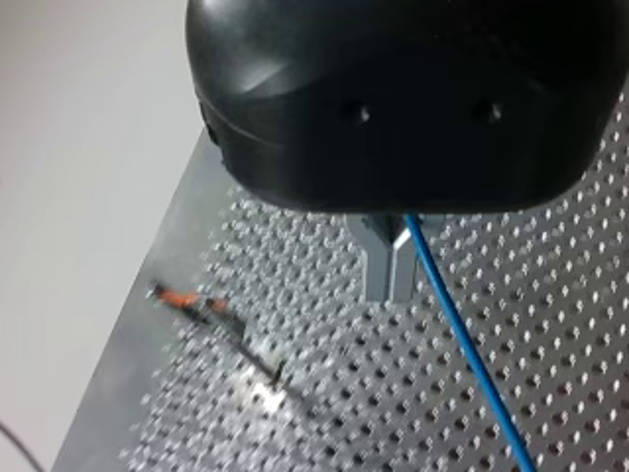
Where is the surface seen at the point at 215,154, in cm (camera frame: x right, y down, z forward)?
(-8.7, -7.1, 53.0)

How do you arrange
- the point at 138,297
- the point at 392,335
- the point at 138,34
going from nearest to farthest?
the point at 392,335, the point at 138,297, the point at 138,34

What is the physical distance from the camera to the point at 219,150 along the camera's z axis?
52.9cm

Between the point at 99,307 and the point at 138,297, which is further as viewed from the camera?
the point at 99,307

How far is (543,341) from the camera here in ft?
1.325

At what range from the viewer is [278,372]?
1.415 feet

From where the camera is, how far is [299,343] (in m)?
0.438

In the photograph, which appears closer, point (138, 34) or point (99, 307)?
point (99, 307)

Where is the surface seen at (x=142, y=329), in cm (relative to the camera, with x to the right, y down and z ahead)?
(-13.2, 7.2, 46.7)

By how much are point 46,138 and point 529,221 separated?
1.544 ft

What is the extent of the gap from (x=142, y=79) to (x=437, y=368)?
417mm

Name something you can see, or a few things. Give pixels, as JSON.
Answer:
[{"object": "blue cable", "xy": [464, 345]}]

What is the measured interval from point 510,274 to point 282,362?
0.178 metres

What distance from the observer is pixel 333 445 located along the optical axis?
0.402 m

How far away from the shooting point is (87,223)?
564 millimetres

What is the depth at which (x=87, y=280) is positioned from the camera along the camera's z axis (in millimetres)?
542

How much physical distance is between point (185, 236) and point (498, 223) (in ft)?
0.821

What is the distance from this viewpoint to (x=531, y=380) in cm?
39.7
